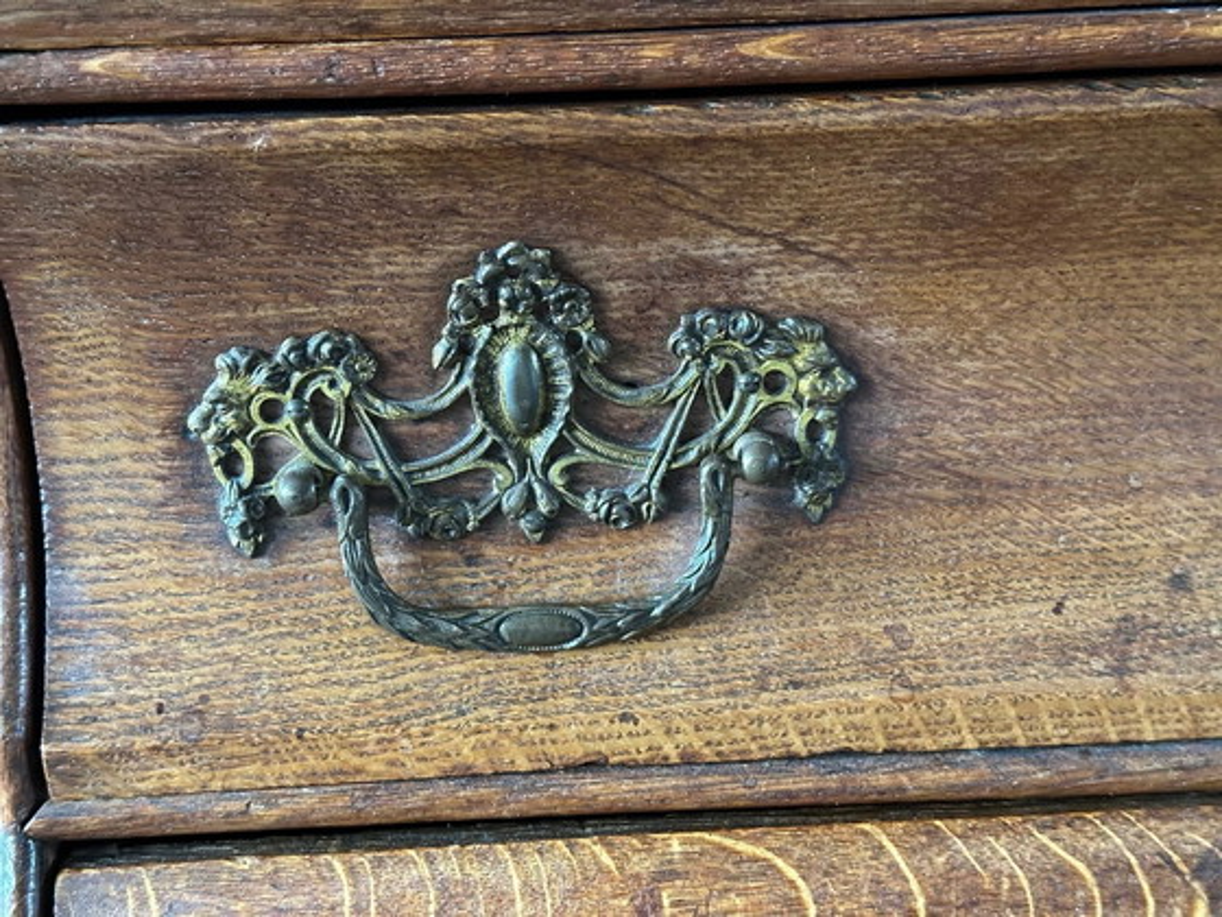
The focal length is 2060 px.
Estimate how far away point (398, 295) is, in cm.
40.5
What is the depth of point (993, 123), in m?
0.386
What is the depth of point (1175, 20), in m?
0.377
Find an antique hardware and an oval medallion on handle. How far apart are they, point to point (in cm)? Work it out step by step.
Antique hardware: at (522, 439), depth ≈ 41.1 cm
Oval medallion on handle: at (522, 387), depth ≈ 40.4 cm
Gap across the image ≈ 1.0 cm
Depth gap = 41.1 − 40.4 = 0.7 cm
Total distance = √(gap across the image² + depth gap²) = √(1.0² + 0.7²) = 1.2 cm
